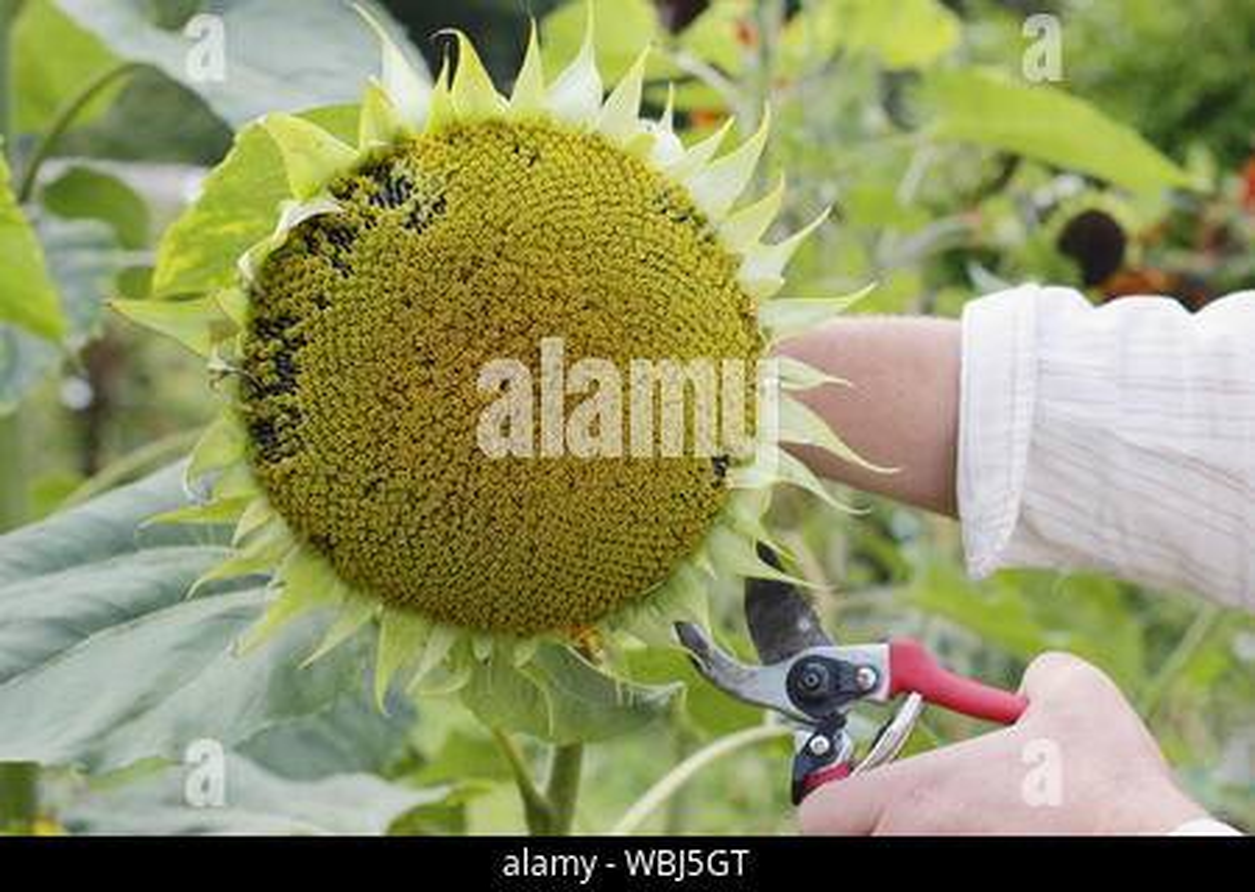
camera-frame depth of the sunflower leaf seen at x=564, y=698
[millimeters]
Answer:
923mm
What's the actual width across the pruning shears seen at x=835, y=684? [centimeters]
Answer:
6.1cm
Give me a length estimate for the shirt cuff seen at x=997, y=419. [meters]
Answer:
0.114m
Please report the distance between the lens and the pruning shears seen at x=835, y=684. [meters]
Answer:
0.946m
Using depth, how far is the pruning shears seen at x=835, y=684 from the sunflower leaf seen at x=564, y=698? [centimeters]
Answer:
10.0cm
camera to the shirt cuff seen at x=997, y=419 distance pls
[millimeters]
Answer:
1027mm
